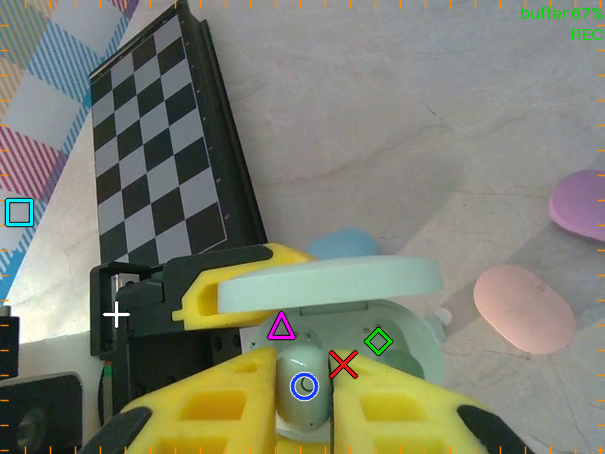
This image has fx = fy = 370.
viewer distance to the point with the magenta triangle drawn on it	11.7 centimetres.
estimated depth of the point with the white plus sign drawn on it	13.2 centimetres.
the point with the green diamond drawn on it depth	11.2 centimetres.
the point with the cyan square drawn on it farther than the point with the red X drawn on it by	49.8 centimetres.
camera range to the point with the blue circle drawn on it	8.5 centimetres.
